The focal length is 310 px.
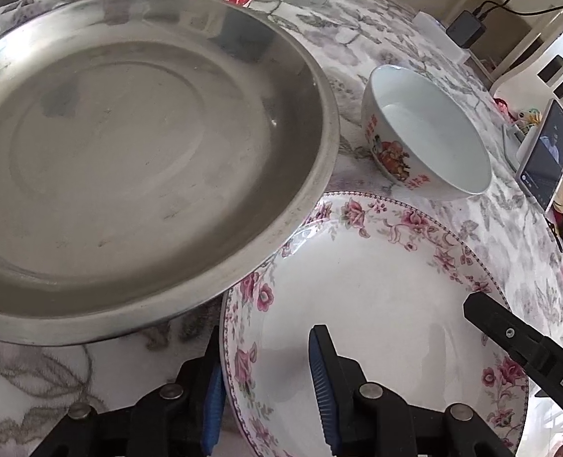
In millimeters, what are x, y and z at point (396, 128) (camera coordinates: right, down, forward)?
(89, -78, 216)

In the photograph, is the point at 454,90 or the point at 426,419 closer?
the point at 426,419

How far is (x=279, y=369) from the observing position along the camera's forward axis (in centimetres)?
12.7

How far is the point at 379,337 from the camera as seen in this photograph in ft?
0.510

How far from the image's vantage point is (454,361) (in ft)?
0.517

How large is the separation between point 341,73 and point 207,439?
0.291 m

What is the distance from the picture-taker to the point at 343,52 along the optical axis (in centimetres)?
27.9

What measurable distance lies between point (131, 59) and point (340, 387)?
212 mm

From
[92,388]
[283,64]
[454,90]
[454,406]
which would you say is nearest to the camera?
[454,406]

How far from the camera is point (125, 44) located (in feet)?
0.543

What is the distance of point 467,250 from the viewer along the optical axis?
0.573 feet

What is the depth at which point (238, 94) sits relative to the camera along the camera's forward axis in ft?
0.557

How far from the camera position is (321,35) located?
28.3cm

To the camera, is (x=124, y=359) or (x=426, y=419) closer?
(x=426, y=419)

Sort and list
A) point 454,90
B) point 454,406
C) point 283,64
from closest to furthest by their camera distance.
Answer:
1. point 454,406
2. point 283,64
3. point 454,90

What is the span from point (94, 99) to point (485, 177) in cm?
26.1

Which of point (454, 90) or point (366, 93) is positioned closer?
point (366, 93)

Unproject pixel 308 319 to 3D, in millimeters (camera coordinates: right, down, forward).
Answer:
(14, 44, 146)

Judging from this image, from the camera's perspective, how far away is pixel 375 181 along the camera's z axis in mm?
208

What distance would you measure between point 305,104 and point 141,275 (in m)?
0.112

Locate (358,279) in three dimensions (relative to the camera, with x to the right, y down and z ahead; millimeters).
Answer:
(44, 28, 167)

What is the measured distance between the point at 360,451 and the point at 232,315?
0.065 m

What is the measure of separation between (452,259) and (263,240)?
145 mm
